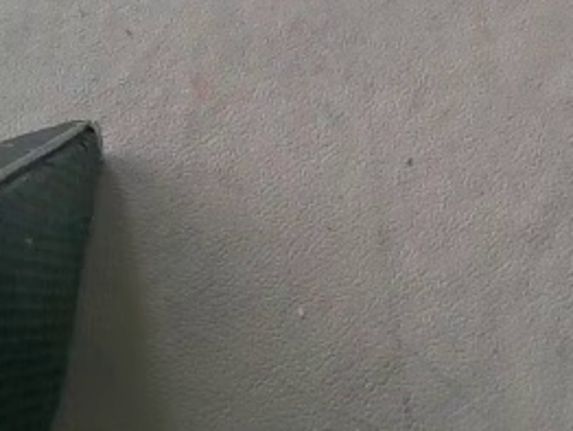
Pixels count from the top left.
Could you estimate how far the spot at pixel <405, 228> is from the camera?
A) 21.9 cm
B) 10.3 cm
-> B
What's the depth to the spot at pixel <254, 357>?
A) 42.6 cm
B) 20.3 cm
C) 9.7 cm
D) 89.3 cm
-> C
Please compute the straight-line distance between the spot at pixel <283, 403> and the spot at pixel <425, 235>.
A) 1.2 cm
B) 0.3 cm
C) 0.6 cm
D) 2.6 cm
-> D
